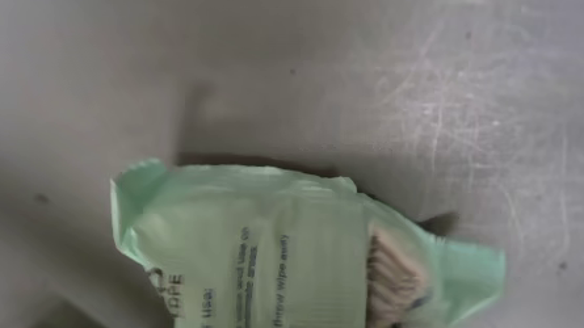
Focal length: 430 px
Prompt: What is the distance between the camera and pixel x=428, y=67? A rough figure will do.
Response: 9 cm

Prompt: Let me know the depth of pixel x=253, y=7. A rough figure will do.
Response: 9 cm

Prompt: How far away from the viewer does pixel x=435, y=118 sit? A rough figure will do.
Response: 9 cm

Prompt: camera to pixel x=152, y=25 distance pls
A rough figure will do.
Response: 9 cm

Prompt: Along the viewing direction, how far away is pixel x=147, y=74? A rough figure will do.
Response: 9 cm

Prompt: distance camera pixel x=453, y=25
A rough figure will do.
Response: 9 cm

